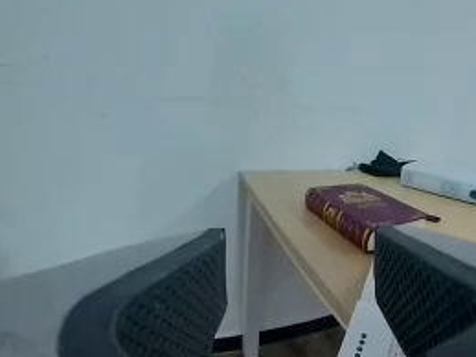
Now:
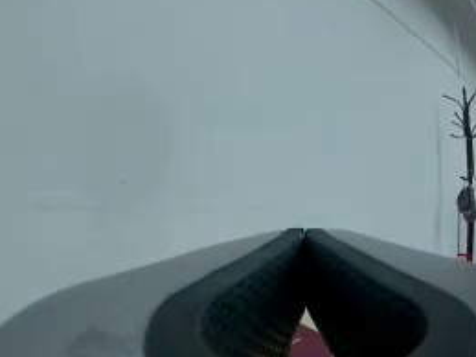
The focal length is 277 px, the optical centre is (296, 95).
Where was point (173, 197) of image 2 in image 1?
[284, 96]
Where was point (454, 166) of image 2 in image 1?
out of view
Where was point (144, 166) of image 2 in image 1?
[260, 68]
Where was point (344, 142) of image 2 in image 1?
[439, 62]
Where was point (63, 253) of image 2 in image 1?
[193, 138]
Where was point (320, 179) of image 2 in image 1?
[414, 94]
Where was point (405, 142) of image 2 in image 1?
out of view
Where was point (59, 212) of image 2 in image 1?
[192, 105]
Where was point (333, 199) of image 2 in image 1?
[425, 115]
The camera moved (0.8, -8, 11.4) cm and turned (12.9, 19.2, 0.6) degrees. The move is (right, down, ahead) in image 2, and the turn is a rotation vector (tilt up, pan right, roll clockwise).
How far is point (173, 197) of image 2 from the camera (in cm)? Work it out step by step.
In image 1: (284, 96)
Lens distortion: too large to triangulate
Depth by eye ≈ 70.2 cm
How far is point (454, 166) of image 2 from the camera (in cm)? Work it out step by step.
In image 1: out of view, so can't triangulate
Depth by eye ≈ 221.0 cm
